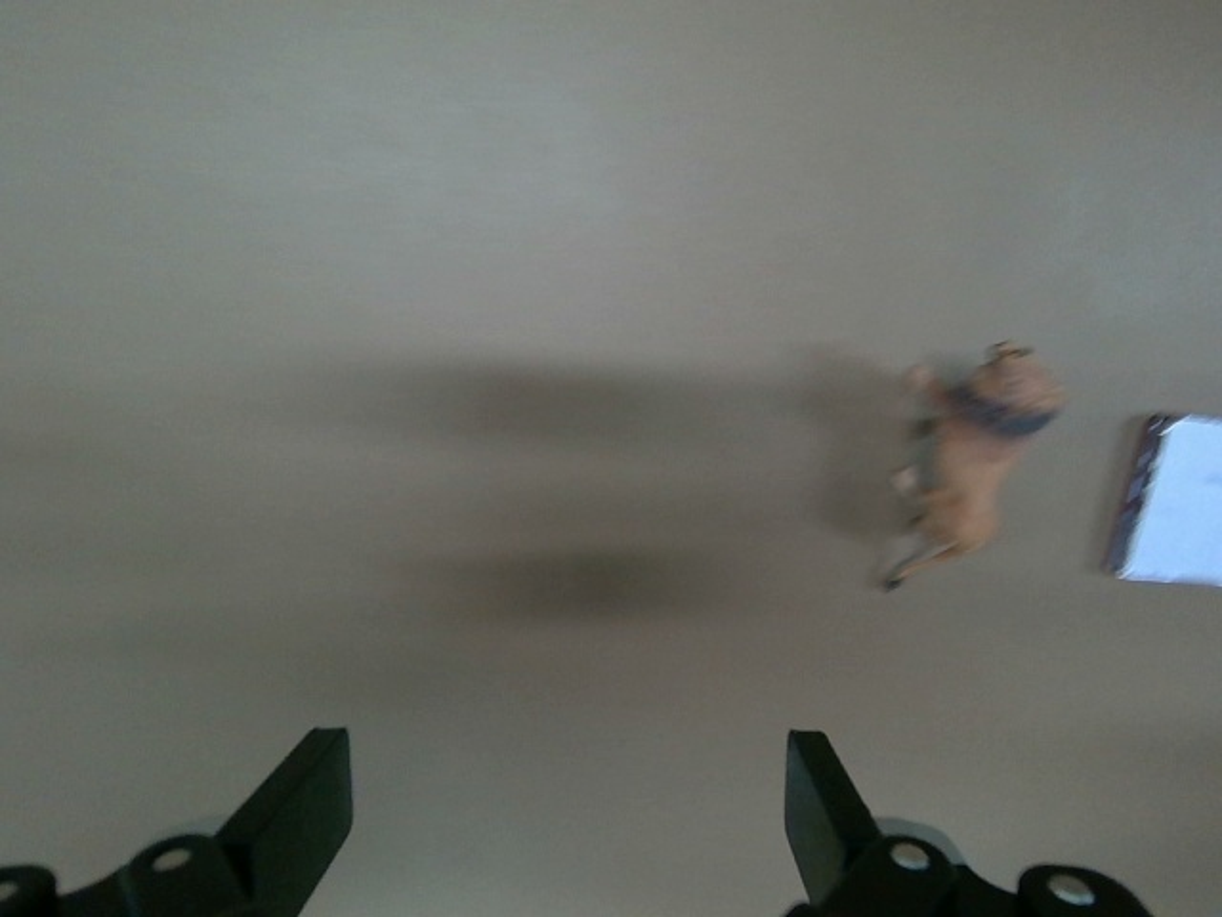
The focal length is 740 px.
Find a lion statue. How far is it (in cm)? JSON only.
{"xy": [976, 459], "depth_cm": 31.0}
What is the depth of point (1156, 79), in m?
0.33
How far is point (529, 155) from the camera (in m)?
0.30
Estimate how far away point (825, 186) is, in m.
0.32
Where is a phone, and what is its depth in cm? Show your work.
Location: (1177, 499)
Edges: (1159, 581), (1171, 413)
Size in pixels = √((1171 - 1159)² + (581 - 413)²) = 168 px
True size ≈ 9.2 cm
Depth = focal length · true size / size in pixels = 740 · 9.2 / 168 = 40.5 cm
